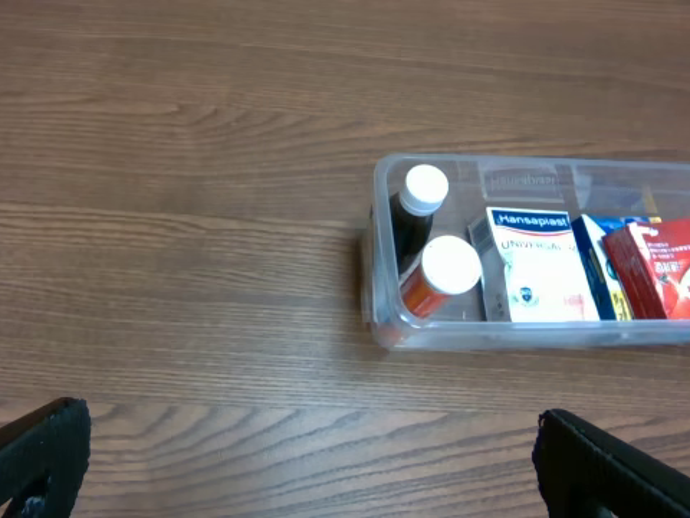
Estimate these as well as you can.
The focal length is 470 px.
> Does the red box at <659, 252> lie on the left-hand or right-hand side of the gripper?
right
> What's the along-axis gap between the gripper tips and the red box at <659, 252>? Round it.
10 inches
